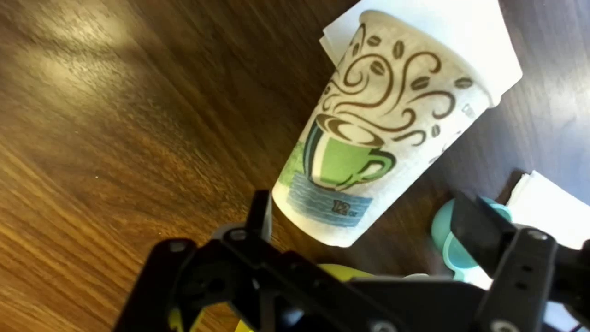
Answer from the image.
1. For this image, determine the depth of the cup at (368,139). In mm, please. Digits only.
165
2. For this image, determine the depth of the spot at (276,168). In mm, please. Digits only.
231
3. For this image, determine the depth of the spot at (325,266). In mm, please. Digits only.
255
4. For this image, determine the depth of the spot at (489,254). In mm, please. Digits only.
130
5. For this image, determine the depth of the spot at (99,67). In mm, please. Digits only.
183
